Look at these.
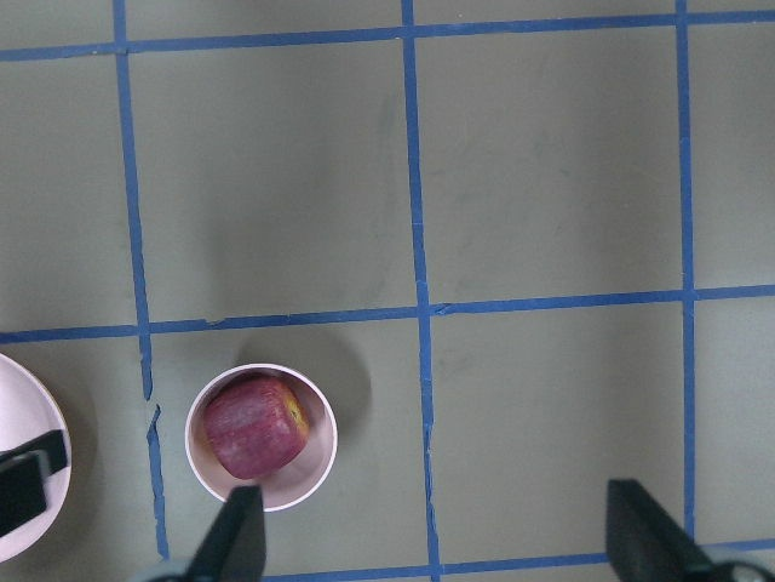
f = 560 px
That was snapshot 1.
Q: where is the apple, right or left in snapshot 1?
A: left
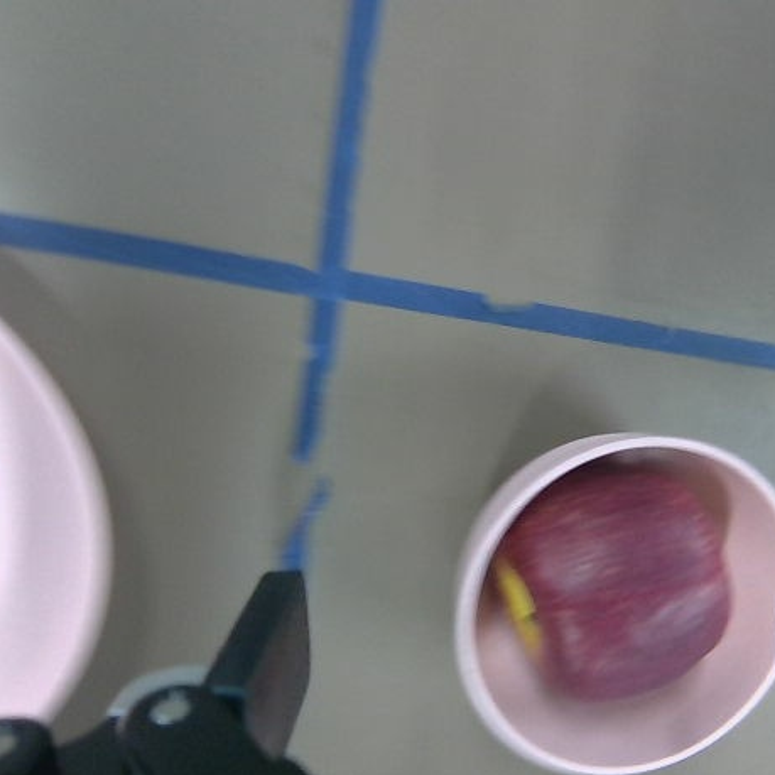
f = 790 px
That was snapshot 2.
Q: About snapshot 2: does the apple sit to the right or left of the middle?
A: right
